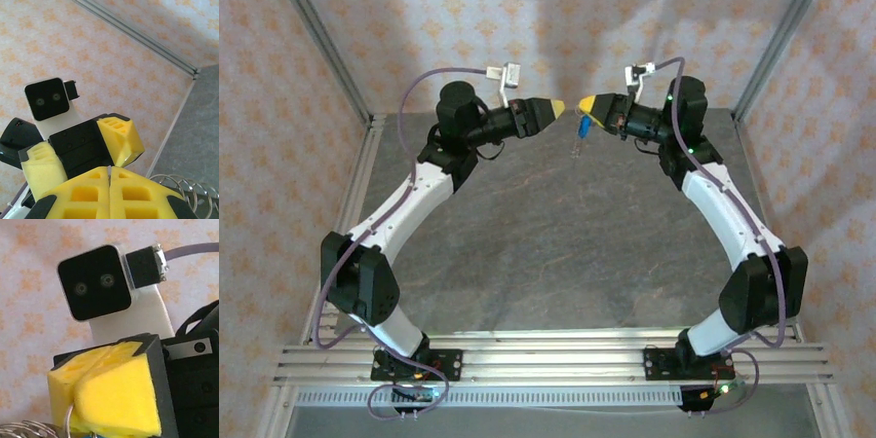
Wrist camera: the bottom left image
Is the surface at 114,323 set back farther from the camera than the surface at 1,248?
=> No.
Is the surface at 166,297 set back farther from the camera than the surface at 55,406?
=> Yes.
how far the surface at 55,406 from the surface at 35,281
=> 23.1 inches.
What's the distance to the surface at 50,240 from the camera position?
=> 27.0 inches.
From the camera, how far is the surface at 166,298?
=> 26.9 inches.
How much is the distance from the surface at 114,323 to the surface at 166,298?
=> 18.8 inches.
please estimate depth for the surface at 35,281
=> 27.6 inches.
